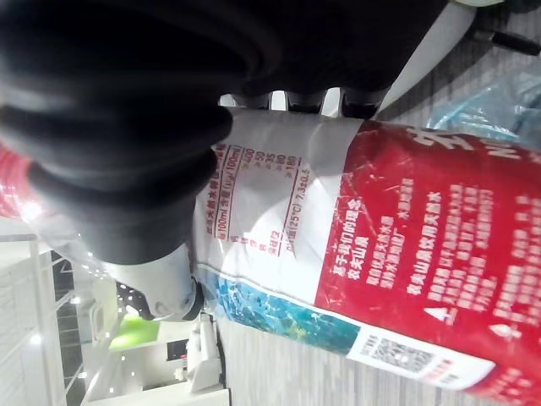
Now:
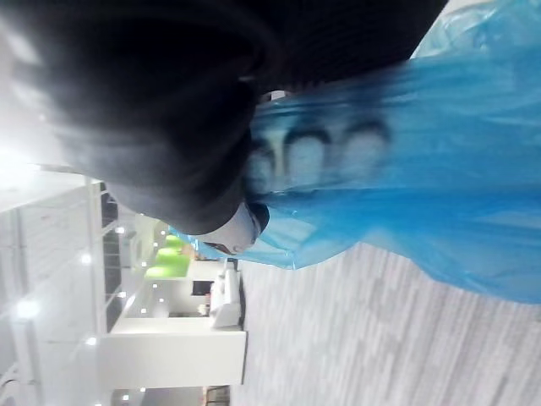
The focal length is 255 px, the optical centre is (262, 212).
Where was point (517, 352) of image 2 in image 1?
hidden
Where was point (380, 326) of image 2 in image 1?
hidden
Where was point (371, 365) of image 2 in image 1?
[339, 389]
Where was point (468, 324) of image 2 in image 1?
hidden
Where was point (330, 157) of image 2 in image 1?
moved
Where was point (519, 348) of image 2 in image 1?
hidden
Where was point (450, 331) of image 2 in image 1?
hidden
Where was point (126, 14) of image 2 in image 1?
on the gripper
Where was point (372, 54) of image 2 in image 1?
on the gripper
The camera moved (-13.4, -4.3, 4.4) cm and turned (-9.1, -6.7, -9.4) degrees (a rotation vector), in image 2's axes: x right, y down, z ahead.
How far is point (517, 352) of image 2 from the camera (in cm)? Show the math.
Match in image 1: hidden, so can't triangulate
Estimated depth ≈ 58.8 cm
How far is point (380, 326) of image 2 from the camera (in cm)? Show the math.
Match in image 1: hidden, so can't triangulate
Estimated depth ≈ 108.3 cm
